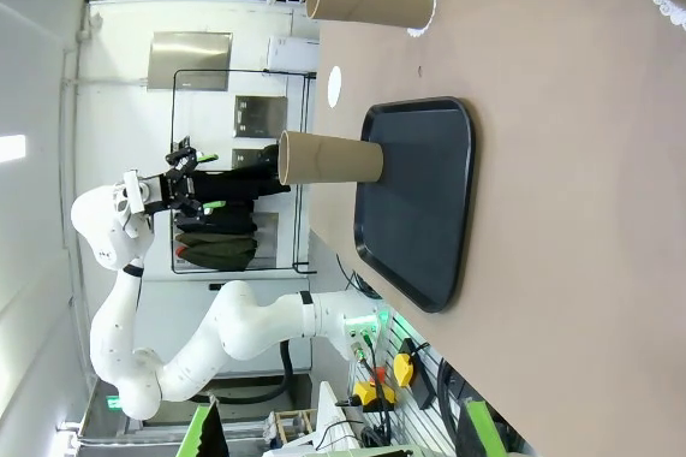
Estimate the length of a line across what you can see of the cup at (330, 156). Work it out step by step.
True size ≈ 7.0 cm
Endpoints: (330, 137), (330, 182)
Size in pixels = 182 − 137 = 45 px
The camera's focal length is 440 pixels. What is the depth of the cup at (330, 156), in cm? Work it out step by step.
Depth = focal length × true size / size in pixels = 440 × 7.0 / 45 = 68.4 cm
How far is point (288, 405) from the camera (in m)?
5.426
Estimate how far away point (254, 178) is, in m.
4.028
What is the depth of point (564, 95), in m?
0.306
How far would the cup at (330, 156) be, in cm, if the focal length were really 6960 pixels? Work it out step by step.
Depth = focal length × true size / size in pixels = 6960 × 7.0 / 45 = 1082.7 cm
